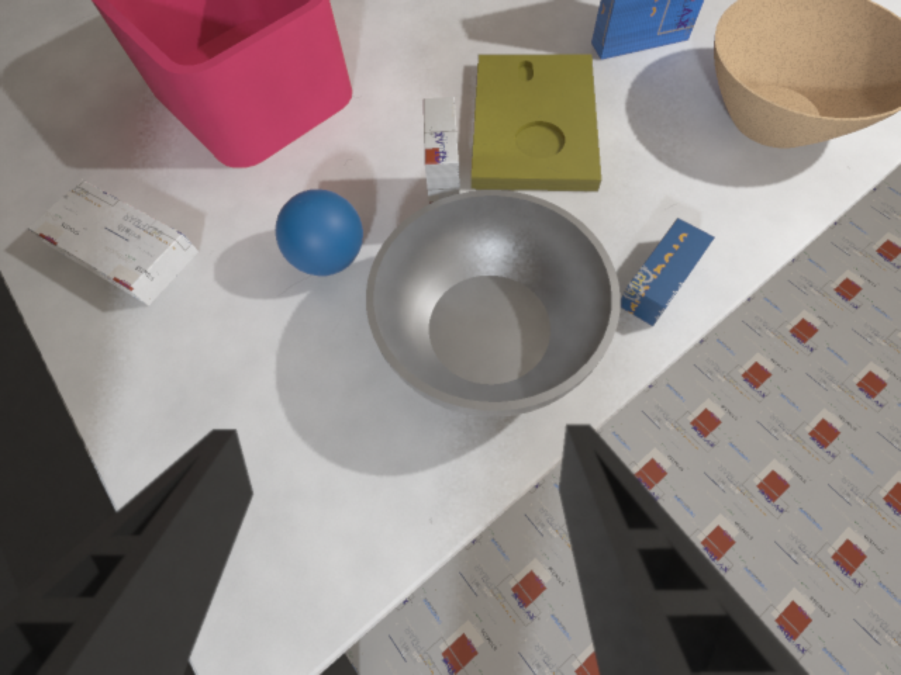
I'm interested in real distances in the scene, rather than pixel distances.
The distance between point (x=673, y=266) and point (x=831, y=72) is 9 in.
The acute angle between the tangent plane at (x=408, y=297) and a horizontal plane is 48 deg.
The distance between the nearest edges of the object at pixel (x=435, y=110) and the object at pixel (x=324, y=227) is 2 in.
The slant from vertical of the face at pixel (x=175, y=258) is 0 deg.
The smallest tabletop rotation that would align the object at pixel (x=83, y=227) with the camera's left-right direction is 31 deg.
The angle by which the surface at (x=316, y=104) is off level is 90 deg.
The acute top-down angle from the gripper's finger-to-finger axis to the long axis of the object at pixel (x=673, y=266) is 51 deg.
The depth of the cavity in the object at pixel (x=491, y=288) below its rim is 2 in.
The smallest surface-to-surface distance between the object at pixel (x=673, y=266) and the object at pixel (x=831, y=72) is 4 in.
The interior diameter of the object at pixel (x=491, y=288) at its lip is 5 in.
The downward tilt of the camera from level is 65 deg.
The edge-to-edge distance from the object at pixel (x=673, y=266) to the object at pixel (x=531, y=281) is 1 in.
